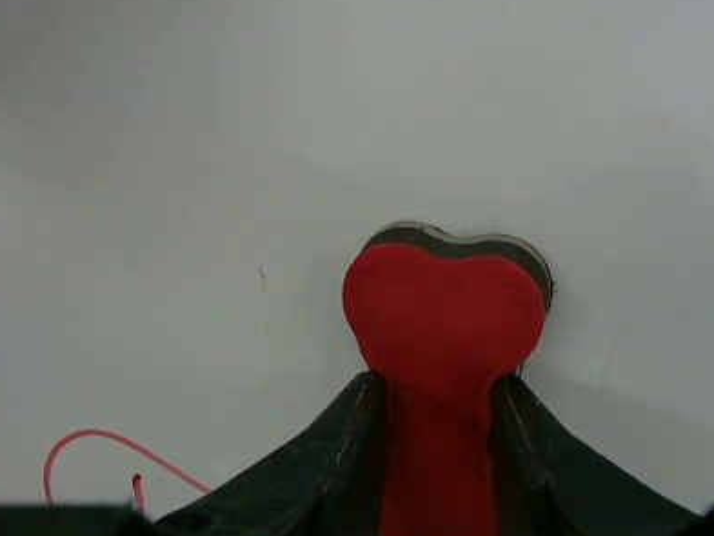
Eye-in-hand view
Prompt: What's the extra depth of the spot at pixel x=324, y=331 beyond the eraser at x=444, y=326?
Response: 1.1 in

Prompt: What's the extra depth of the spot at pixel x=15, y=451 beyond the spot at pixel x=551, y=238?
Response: 1.7 in

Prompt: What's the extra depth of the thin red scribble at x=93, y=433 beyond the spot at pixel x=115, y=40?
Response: 1.3 in

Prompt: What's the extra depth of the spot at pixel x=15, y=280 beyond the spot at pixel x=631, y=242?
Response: 1.2 in

